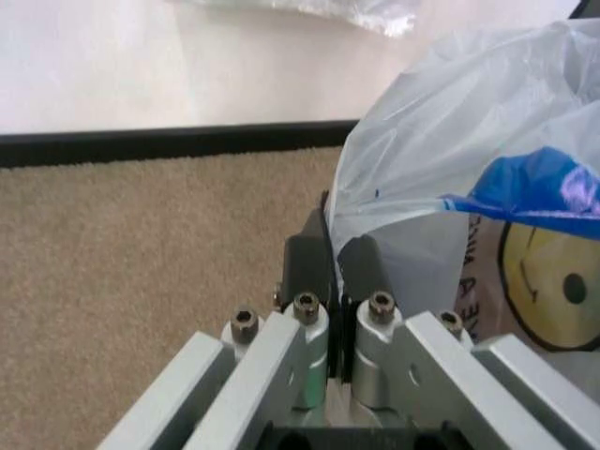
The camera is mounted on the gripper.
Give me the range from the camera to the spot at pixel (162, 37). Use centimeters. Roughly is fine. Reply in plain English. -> The estimated depth of the spot at pixel (162, 37) from the camera is 39 centimetres.
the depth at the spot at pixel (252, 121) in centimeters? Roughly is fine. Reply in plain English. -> The z-distance from the camera to the spot at pixel (252, 121) is 53 centimetres.
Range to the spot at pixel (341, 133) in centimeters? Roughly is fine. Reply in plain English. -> From where the picture was taken, the spot at pixel (341, 133) is about 59 centimetres away.
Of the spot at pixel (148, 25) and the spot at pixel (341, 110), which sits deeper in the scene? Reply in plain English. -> In this photo, of the spot at pixel (148, 25) and the spot at pixel (341, 110), the more distant one is the spot at pixel (341, 110).
